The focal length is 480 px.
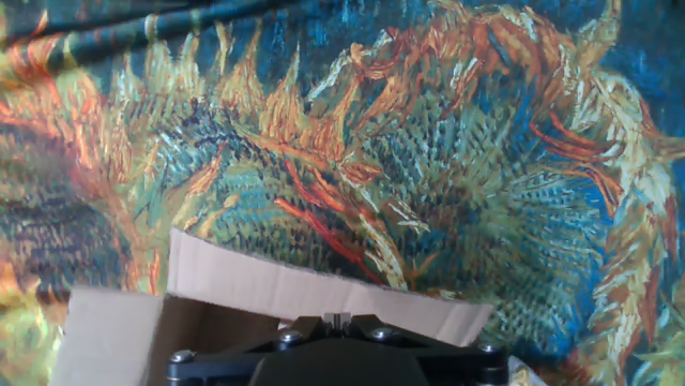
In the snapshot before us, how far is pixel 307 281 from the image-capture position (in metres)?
0.290

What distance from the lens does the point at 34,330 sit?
0.460 metres

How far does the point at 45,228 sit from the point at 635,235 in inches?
22.14

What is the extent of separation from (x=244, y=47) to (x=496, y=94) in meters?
0.240

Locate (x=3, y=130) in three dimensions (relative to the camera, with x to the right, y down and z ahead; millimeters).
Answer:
(-313, -53, 444)

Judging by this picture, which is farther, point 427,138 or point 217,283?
point 427,138

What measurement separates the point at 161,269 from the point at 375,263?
0.202 metres

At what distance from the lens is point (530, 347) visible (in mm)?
473

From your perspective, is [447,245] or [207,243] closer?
[207,243]

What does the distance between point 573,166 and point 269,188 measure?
29.2 centimetres

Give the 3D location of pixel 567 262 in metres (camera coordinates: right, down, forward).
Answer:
(0.216, 0.072, 0.472)

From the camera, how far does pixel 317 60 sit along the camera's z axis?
451 millimetres

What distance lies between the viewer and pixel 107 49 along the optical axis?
0.429m

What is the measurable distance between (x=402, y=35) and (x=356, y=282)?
0.853 feet

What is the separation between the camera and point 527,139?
46.4 centimetres

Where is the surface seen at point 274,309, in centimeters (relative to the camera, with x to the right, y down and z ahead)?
(-4.6, 7.8, 31.1)

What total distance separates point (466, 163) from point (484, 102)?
2.36 inches

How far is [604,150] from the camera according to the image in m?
0.467

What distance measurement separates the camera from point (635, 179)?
47.0 cm

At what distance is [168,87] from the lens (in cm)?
44.7

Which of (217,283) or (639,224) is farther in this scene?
(639,224)
